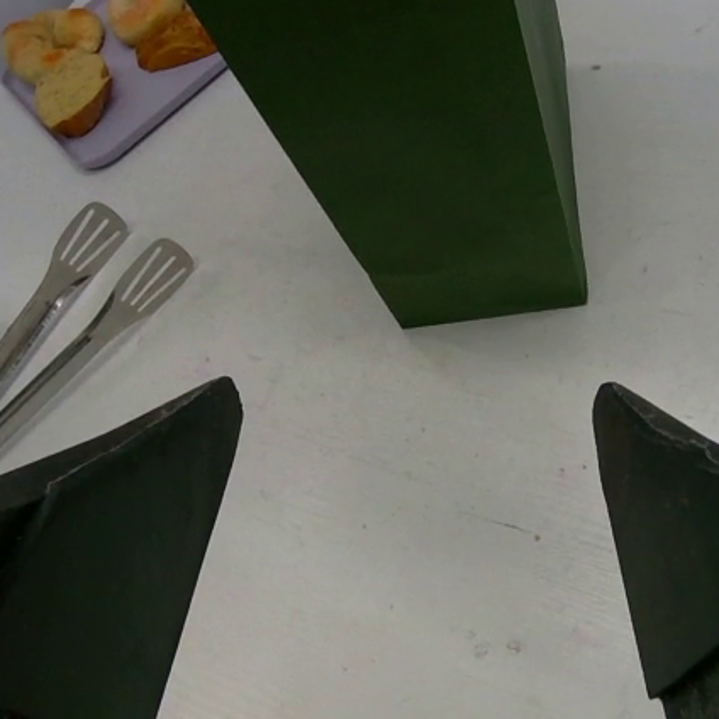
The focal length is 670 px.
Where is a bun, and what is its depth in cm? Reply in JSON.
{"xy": [146, 2], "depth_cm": 68.7}
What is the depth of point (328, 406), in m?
0.39
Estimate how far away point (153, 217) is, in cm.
54.3
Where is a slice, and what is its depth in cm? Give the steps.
Position in the image: (75, 90)
Edges: (45, 125), (105, 65)
Size in pixels = √((105 − 45)² + (125 − 65)²) = 85 px
Physical size ≈ 8.4 cm
Depth = focal length × physical size / size in pixels = 670 × 8.4 / 85 = 66.2 cm
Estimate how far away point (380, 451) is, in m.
0.36
